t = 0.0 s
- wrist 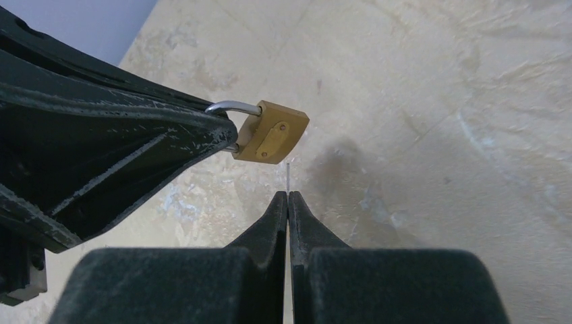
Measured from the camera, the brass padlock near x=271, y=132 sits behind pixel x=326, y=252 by 124 mm.
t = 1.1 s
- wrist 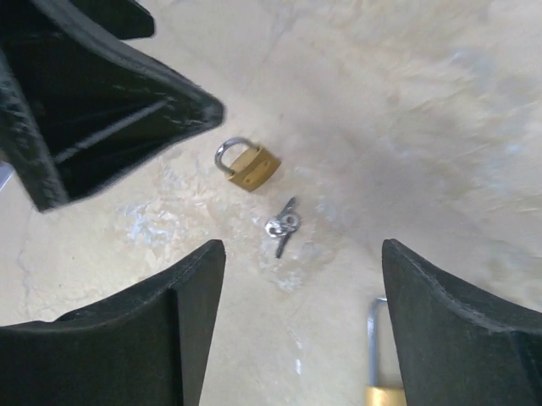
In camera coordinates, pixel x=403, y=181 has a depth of 250 mm.
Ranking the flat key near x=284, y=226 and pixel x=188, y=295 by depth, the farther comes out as the flat key near x=284, y=226.
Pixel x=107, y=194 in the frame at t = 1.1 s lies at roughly 389 mm from the camera.
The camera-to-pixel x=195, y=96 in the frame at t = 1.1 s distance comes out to 158 mm.
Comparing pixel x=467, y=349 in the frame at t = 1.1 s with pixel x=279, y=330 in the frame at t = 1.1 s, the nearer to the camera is pixel x=467, y=349 in the frame at t = 1.1 s.
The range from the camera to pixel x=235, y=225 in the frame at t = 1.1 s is 305 mm.
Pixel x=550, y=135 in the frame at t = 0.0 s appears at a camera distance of 137 mm.
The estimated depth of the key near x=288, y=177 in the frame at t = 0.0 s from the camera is 208 mm.
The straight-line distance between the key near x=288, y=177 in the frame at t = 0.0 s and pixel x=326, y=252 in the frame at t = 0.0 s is 173 mm.
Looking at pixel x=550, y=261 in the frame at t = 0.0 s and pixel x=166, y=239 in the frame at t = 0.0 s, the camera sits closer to pixel x=550, y=261 in the frame at t = 0.0 s.
